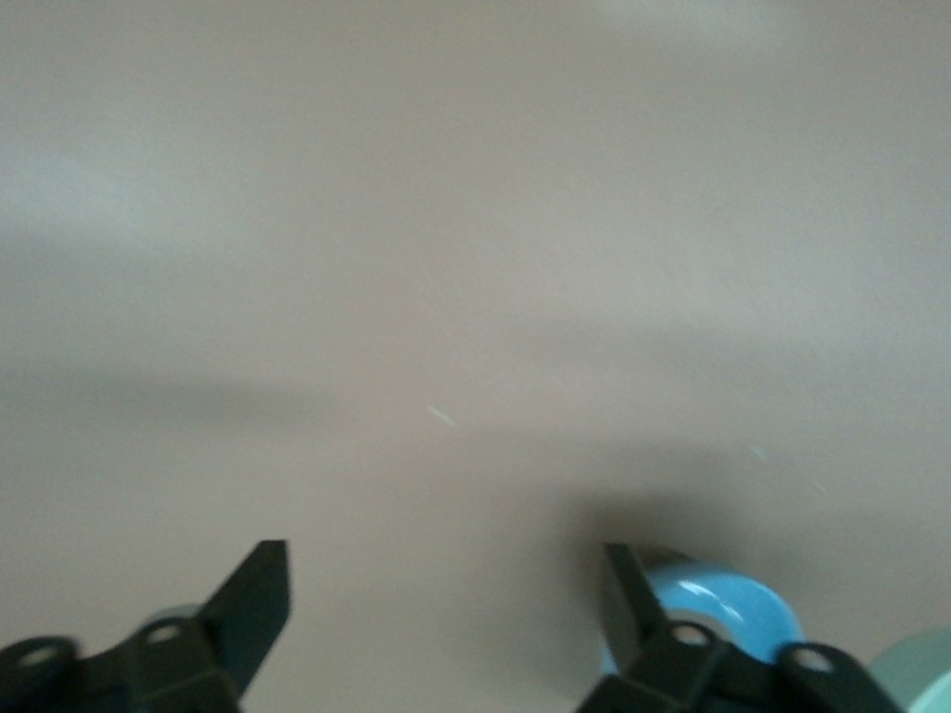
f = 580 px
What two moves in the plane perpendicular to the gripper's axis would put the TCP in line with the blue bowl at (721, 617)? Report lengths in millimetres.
Move the gripper 180 millimetres right and 138 millimetres down.
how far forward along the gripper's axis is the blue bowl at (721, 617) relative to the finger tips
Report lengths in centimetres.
Something like 22.8 centimetres.
